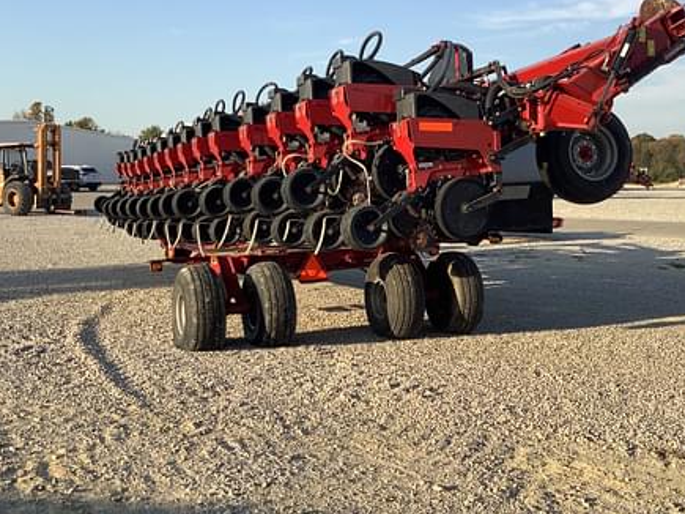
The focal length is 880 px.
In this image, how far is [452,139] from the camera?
7.75 m

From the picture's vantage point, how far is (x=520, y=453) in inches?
205

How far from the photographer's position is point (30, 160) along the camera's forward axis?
31477 millimetres

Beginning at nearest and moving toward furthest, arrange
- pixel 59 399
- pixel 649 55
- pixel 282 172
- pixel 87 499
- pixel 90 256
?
pixel 87 499
pixel 59 399
pixel 649 55
pixel 282 172
pixel 90 256

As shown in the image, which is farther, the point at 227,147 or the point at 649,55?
the point at 227,147

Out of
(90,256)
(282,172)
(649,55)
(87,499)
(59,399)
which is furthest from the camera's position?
(90,256)

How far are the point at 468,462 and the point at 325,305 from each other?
612cm

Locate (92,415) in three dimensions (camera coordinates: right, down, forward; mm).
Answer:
(-1640, 1034, 5861)

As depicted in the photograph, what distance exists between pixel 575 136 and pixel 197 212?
15.2 ft

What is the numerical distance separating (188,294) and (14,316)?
8.83ft

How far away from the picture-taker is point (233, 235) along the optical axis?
10.0 m

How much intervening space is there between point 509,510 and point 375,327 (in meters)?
4.49

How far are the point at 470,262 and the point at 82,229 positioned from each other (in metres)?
16.1

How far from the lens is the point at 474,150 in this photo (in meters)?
7.88

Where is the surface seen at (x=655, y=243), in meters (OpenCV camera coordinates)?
(7.00, -0.30, 19.68)

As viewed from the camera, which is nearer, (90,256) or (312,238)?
(312,238)

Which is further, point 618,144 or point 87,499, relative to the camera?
point 618,144

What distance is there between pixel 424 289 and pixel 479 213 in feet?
3.84

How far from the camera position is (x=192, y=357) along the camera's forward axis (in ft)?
25.6

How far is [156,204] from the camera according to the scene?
11.9 metres

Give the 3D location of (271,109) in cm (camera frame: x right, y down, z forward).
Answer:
(-76, -158, 942)

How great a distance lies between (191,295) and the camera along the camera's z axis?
799cm

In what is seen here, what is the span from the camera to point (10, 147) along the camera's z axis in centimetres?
3065
